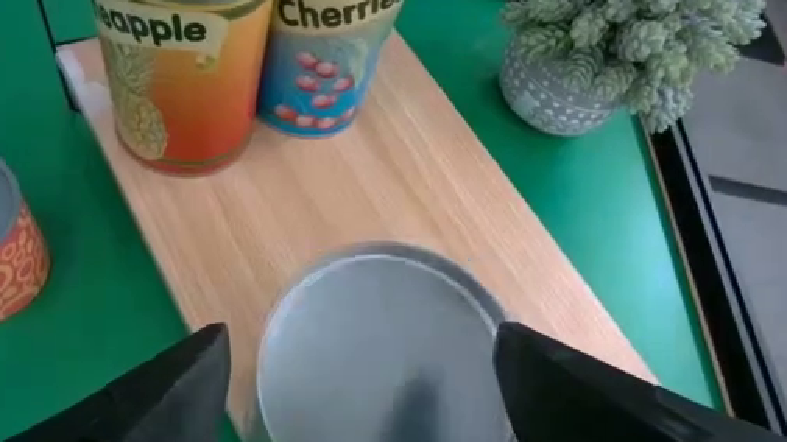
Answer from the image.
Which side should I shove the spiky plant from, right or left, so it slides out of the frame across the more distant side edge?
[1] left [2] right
2
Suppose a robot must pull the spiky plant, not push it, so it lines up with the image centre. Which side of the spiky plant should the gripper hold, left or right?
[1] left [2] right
1
